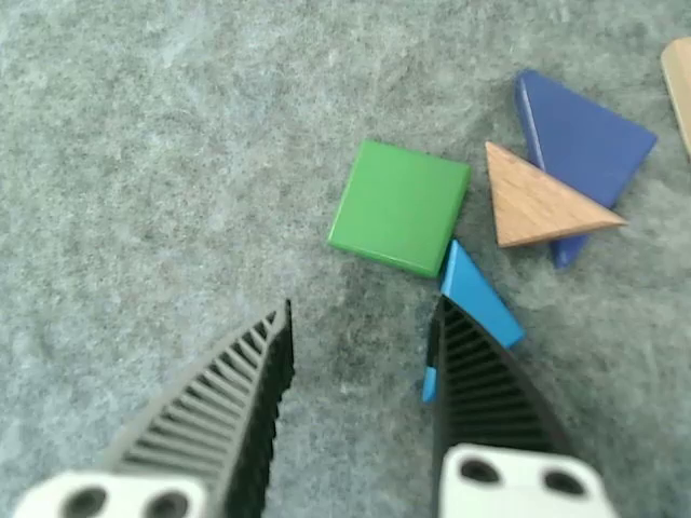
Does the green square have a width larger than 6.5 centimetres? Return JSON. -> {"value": false}
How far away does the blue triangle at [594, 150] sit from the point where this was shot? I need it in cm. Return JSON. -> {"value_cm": 13.5}
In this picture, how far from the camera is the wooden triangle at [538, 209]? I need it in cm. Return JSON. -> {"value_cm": 12.7}
